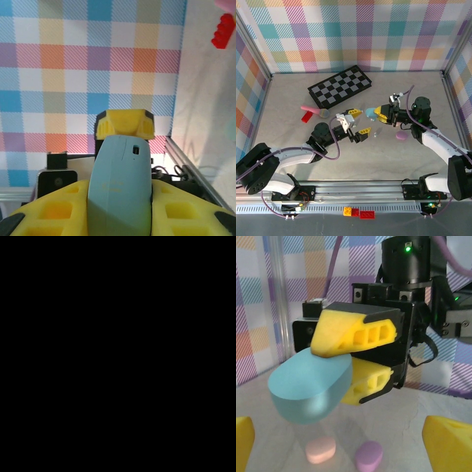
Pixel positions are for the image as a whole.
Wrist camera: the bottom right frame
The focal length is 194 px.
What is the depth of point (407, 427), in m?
0.44
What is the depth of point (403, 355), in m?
0.17
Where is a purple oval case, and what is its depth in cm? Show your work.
Position in the image: (369, 456)
Endpoints: (355, 456), (382, 456)
Size in the image = 382 - 355 = 27 px
Actual size ≈ 4.8 cm
Distance = focal length * actual size / size in the image = 194 * 4.8 / 27 = 34.5 cm
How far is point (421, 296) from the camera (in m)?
0.25
